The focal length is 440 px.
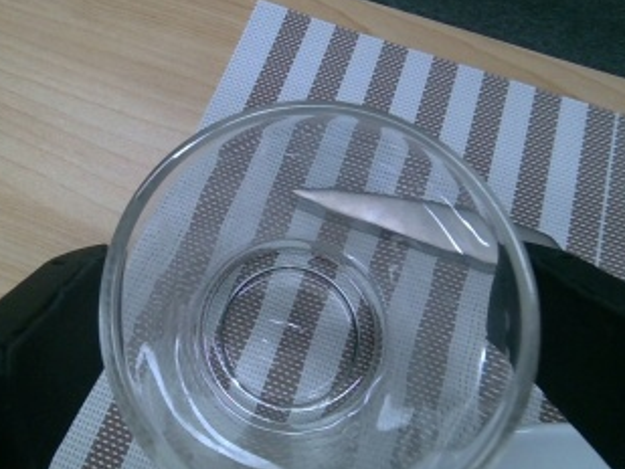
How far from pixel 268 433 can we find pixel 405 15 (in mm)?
184

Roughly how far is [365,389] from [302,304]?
34 mm

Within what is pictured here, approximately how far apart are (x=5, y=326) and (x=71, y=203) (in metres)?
0.116

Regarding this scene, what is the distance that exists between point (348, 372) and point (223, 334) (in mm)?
43

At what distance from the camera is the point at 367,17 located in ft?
0.659

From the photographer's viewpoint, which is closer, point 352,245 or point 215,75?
point 352,245

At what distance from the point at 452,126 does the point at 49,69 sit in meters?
0.171

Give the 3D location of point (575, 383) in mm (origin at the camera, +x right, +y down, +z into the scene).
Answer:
(44, 25, 79)

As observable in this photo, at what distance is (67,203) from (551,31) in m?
1.244

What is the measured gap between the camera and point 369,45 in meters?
0.196

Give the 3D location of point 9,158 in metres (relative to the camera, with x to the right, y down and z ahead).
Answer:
(-0.120, -0.030, 0.162)

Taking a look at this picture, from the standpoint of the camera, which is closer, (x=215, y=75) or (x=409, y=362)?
(x=409, y=362)

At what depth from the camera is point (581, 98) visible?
200 mm

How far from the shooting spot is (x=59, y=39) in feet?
0.592

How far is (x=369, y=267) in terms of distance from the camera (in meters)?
0.162

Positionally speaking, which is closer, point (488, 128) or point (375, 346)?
point (375, 346)

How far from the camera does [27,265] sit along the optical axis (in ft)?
0.493

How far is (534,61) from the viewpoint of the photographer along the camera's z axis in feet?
0.667

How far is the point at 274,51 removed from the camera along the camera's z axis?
0.190 m

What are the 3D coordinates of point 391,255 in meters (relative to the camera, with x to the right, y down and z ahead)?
(0.028, 0.008, 0.161)

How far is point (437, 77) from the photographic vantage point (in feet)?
0.639
